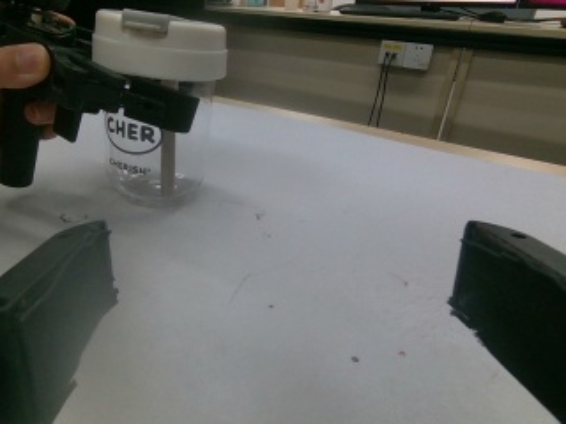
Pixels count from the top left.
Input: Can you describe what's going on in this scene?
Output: Two open dark jaws reach over a pale tabletop with a few small marks on it. At the upper left, a clear container with printed lettering stands on the table, and a hand holds a black device in front of it. Behind the table are a partition with a wall socket and cables, and another desk.
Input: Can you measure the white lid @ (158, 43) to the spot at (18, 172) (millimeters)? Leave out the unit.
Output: 131
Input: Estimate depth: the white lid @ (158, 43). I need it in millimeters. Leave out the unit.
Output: 205
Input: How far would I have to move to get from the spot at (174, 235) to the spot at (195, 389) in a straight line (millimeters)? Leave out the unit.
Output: 111
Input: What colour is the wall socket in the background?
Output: White
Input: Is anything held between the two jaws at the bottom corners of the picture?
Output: No, nothing
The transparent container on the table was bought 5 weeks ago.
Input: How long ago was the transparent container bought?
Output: 5 weeks ago
